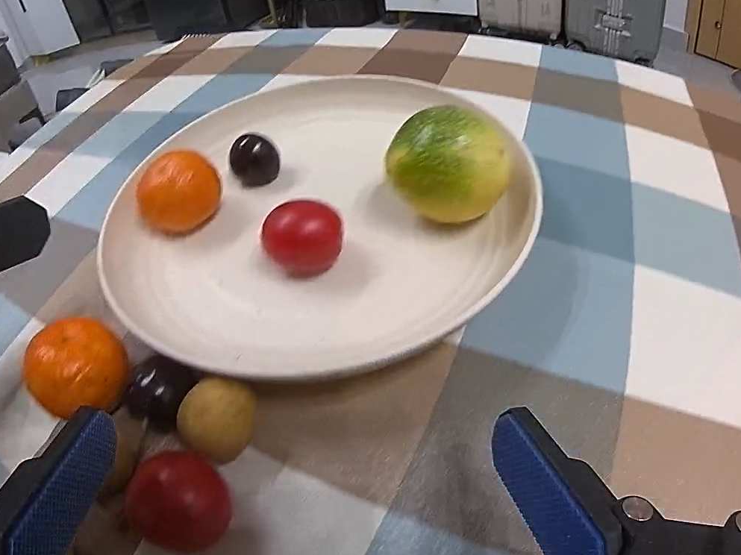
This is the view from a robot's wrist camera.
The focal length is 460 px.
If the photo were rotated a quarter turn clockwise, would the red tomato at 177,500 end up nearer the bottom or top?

top

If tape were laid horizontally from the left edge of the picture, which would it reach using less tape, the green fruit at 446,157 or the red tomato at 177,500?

the red tomato

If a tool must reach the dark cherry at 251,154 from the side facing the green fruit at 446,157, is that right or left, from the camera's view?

right

